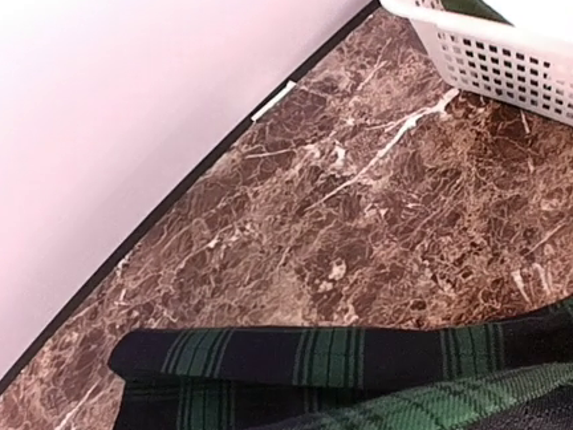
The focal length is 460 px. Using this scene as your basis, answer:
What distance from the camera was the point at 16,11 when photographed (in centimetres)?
26.8

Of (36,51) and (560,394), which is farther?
(36,51)

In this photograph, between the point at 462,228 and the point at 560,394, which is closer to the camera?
the point at 560,394

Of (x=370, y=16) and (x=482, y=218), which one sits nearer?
(x=482, y=218)

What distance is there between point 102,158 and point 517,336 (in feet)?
1.15

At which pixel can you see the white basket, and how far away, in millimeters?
(547, 74), 276 millimeters

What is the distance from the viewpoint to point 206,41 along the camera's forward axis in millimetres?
397

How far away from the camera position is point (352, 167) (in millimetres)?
369

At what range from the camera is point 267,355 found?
0.26 meters

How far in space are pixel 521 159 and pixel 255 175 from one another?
22.5 cm

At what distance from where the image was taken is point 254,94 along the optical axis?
1.520 ft

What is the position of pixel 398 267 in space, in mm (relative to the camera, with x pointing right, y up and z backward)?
(78, -36, -309)

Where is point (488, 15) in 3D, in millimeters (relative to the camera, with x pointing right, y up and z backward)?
(154, 150, -298)

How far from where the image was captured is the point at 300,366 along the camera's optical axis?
0.25 m

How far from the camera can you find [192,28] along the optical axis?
38.0 centimetres

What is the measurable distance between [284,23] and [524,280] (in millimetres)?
339

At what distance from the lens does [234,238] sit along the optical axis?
0.37m

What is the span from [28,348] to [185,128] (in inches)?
10.70
